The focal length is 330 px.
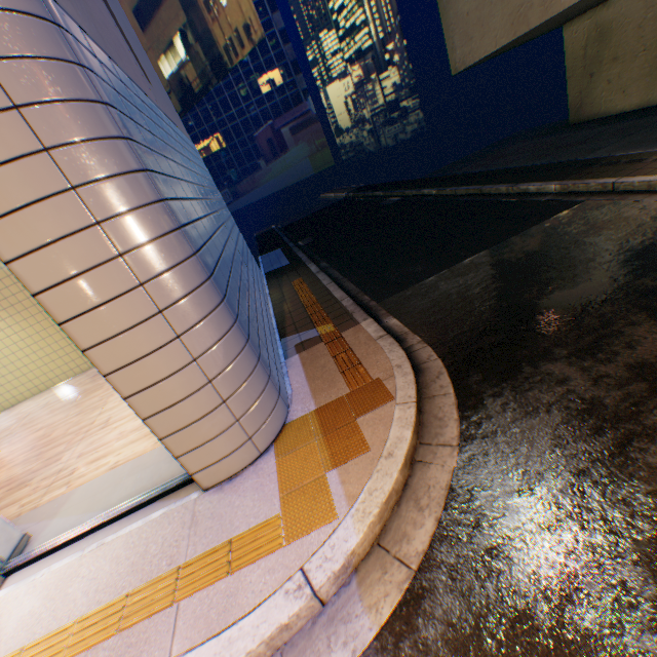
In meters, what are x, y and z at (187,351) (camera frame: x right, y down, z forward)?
(-1.35, 0.22, 3.14)

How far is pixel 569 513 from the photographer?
2340 millimetres

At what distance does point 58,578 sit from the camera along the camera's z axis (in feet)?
11.3

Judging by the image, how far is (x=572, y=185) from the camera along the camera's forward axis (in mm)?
7328

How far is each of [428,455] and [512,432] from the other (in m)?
0.79

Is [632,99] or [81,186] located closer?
[81,186]

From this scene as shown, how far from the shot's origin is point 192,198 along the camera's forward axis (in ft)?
15.5

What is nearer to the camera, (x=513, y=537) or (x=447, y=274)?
(x=513, y=537)

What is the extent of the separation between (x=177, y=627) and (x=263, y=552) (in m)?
0.78

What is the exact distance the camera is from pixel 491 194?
9.85 m

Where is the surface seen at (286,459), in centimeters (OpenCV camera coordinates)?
(-45, 143, 358)

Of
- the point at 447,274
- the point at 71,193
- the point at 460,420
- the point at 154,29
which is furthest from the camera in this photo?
the point at 154,29

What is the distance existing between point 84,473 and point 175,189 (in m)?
4.50

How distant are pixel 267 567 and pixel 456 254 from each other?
21.6 ft

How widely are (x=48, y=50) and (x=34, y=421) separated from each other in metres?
8.91

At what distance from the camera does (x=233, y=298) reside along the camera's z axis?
4129 mm

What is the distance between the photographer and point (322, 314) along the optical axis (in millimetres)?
6633

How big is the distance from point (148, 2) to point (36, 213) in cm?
3358

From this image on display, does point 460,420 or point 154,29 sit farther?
point 154,29

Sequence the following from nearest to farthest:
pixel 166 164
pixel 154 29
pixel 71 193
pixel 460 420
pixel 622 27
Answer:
pixel 71 193, pixel 460 420, pixel 166 164, pixel 622 27, pixel 154 29

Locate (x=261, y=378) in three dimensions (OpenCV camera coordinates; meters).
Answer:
(-0.79, 0.59, 3.87)

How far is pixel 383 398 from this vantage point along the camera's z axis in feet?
12.5

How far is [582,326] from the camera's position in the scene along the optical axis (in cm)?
383
